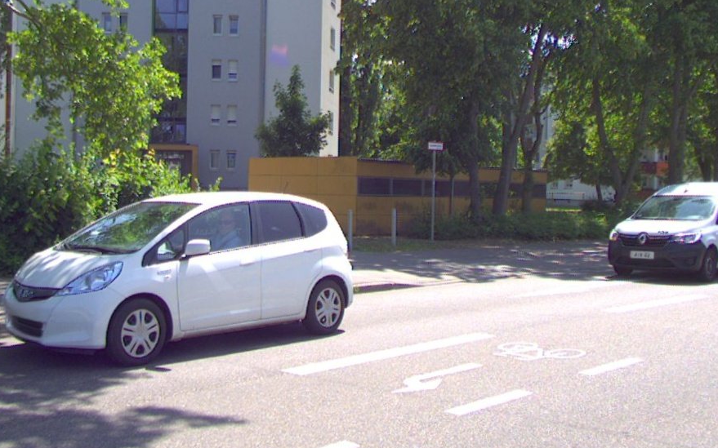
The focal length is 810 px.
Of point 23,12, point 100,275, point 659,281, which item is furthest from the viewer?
point 23,12

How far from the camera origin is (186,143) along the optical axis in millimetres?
45467

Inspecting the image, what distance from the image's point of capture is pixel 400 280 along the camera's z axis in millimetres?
13729

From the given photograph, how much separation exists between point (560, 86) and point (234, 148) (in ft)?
69.4

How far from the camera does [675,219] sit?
16.1 m

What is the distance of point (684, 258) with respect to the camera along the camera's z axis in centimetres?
1547

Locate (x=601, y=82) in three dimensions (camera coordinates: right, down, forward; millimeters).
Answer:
(8596, -4974, 30840)

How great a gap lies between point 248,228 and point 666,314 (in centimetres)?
558

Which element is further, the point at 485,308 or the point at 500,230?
the point at 500,230

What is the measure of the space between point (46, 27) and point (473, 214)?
13.0 m

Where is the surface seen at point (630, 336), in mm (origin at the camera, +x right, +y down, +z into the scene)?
(2787, 1126, 9129)

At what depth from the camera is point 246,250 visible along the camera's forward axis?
26.2ft

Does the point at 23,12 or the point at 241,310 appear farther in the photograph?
the point at 23,12

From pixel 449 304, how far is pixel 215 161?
1531 inches

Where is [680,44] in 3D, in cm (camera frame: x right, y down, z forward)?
(1057, -581, 2892)

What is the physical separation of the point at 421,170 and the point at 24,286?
58.7 ft

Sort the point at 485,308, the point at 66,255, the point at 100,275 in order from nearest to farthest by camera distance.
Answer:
the point at 100,275 < the point at 66,255 < the point at 485,308

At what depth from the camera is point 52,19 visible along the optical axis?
19.6m

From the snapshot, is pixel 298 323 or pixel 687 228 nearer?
pixel 298 323

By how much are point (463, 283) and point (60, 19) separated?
11.1 m

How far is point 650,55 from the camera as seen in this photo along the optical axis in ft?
93.3

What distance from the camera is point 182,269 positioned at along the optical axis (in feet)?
24.1

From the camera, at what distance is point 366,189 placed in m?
24.4
